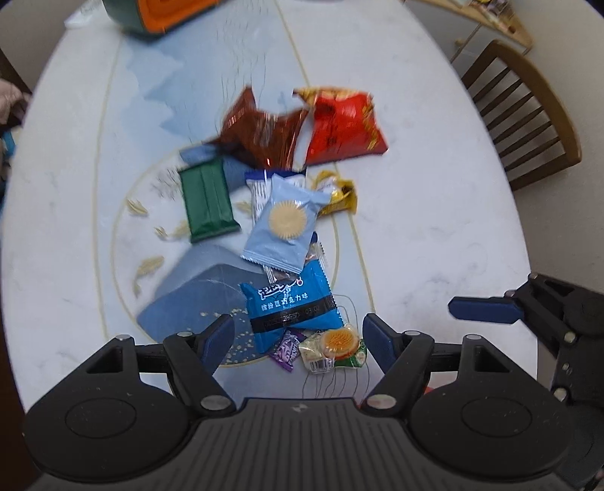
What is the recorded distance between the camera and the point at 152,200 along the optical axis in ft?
0.92

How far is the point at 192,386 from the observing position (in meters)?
0.07

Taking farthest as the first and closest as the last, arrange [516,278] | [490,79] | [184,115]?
[490,79], [516,278], [184,115]

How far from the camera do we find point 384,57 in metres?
0.38

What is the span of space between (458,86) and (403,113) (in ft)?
0.61

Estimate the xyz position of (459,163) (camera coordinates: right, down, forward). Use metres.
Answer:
(0.239, -0.132, 0.358)

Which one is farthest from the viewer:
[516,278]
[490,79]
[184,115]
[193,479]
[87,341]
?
[490,79]

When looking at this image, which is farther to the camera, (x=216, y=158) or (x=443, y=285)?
(x=443, y=285)

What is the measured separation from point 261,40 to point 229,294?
381 millimetres

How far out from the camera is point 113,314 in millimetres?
251

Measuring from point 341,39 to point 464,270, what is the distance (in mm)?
415

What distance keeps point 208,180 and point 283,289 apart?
14.0 centimetres

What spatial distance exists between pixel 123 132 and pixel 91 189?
8.6 cm

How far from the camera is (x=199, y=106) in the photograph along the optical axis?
0.31m

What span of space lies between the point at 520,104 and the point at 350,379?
3.210 feet

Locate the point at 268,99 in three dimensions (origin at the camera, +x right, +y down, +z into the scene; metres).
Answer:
(-0.040, -0.199, 0.329)

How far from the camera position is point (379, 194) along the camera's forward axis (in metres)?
0.33

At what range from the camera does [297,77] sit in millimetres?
343

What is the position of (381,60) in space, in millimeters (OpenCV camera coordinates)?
(137, -320, 379)

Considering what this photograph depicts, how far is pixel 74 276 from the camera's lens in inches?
9.80

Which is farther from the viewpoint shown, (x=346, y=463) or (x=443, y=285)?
(x=443, y=285)

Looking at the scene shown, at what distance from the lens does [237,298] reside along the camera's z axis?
10.93 inches

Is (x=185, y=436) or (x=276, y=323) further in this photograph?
(x=276, y=323)
